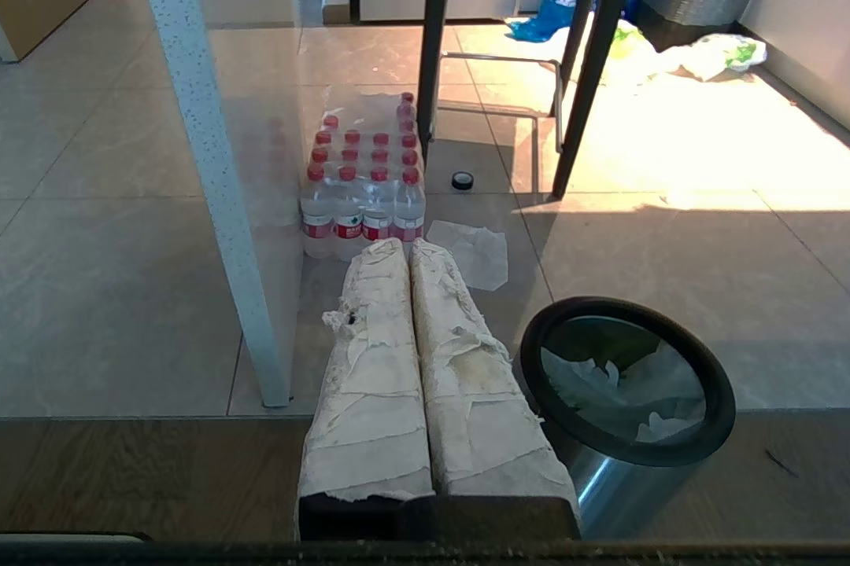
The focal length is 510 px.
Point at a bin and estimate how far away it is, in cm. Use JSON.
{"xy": [630, 466], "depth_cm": 46.6}
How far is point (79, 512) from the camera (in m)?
0.745
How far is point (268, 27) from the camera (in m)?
0.701
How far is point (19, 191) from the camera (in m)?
1.306
